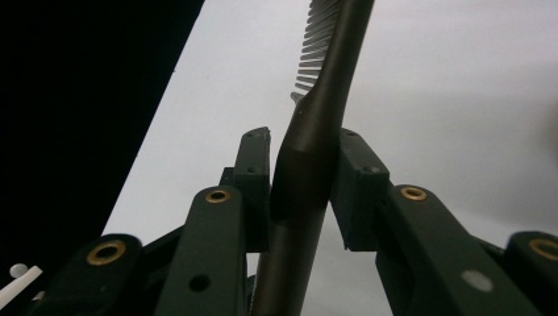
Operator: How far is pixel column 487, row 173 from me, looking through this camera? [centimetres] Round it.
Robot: about 16 centimetres
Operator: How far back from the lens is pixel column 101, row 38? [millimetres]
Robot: about 748 millimetres
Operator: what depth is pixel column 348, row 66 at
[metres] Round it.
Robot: about 0.09 metres
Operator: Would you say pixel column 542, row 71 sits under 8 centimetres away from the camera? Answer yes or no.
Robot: no
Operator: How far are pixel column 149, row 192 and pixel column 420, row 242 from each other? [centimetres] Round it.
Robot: about 32 centimetres
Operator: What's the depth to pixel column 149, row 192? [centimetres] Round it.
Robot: about 33 centimetres
